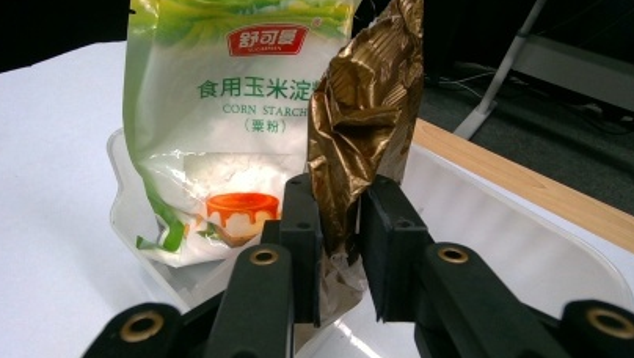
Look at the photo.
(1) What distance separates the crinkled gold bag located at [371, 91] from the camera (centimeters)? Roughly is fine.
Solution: About 9cm
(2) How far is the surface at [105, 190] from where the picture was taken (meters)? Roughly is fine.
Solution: About 0.27m
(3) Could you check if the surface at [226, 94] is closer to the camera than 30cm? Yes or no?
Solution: Yes
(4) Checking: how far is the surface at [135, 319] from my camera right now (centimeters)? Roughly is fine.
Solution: About 6cm
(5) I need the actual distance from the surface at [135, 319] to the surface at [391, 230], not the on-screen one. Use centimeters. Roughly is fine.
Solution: About 5cm
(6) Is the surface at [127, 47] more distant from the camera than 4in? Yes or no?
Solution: Yes
